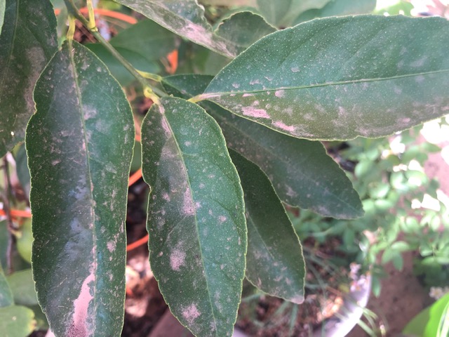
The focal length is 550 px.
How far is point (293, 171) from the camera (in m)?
0.221
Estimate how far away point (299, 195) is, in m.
0.224
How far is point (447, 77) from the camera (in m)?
0.172
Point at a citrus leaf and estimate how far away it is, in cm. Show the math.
Location: (281, 158)
Endpoints: (168, 76), (360, 215)
Span in the image = sqrt((360 - 168)^2 + (215 - 76)^2) = 237 px
True span ≈ 9.5 cm
Depth = focal length * true span / span in the image = 550 * 9.5 / 237 = 22.0 cm
